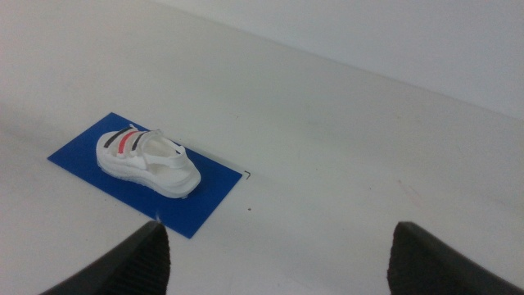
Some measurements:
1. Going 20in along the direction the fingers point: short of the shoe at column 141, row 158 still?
no
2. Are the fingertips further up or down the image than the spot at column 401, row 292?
up
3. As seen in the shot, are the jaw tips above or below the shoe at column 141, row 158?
below
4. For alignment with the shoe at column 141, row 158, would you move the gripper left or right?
left
